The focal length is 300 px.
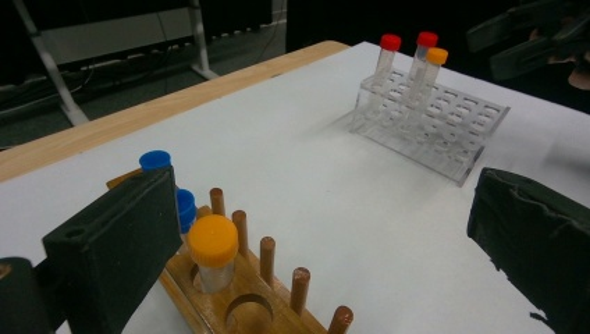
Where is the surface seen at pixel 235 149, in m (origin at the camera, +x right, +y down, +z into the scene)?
(-0.073, -0.022, 0.373)

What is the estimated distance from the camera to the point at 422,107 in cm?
34.0

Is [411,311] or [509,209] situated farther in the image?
[411,311]

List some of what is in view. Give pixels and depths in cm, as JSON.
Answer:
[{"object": "orange tube", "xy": [212, 252], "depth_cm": 12.3}]

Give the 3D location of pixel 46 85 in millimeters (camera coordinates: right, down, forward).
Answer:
(-1408, -465, 1699)

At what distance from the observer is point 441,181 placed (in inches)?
13.66

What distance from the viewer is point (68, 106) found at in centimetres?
145.1

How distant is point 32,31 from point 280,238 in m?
1.560

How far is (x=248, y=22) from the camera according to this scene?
249.3 centimetres

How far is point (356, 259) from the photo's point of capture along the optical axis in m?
0.266

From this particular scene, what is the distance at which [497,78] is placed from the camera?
0.275 metres

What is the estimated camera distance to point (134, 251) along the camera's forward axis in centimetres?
6.8

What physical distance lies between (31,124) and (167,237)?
1.858 m

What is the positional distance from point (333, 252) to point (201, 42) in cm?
178.2

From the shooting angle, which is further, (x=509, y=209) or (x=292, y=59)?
(x=292, y=59)

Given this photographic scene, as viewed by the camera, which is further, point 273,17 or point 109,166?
point 273,17

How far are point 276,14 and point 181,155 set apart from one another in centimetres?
274.3

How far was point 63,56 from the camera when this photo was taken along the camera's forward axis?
1.405m
